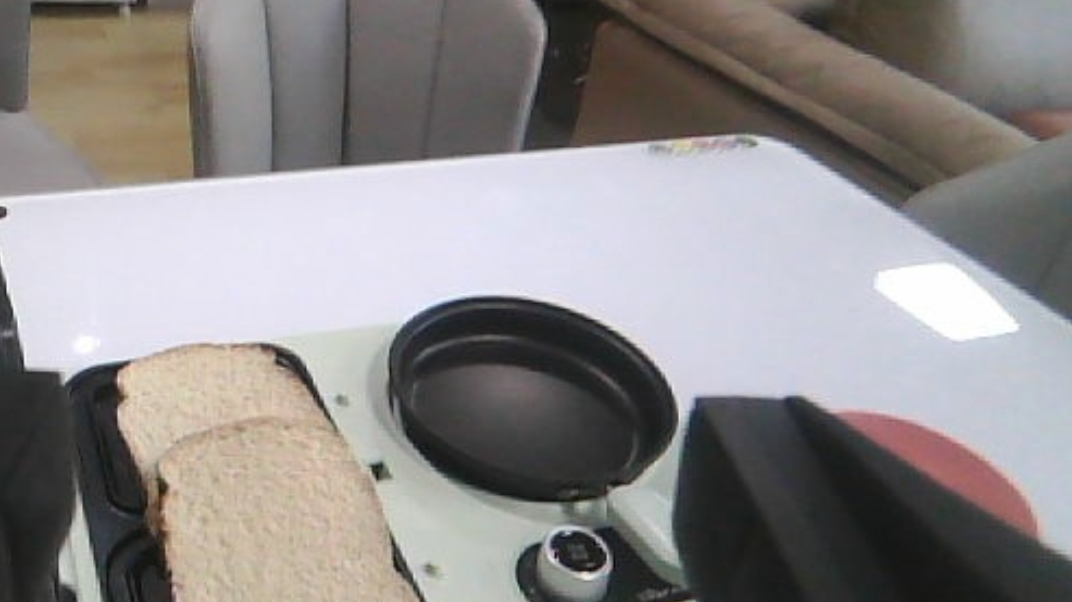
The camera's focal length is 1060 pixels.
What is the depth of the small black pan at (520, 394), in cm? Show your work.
Physical size: about 16.3 cm
Opposite edges: (392, 399), (672, 399)
Size in pixels = 672 - 392 = 280 px
Distance from the camera = focal length * physical size / size in pixels = 1060 * 16.3 / 280 = 61.7 cm
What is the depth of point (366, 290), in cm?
80.5
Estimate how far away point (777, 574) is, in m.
0.085
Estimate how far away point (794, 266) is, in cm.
92.0
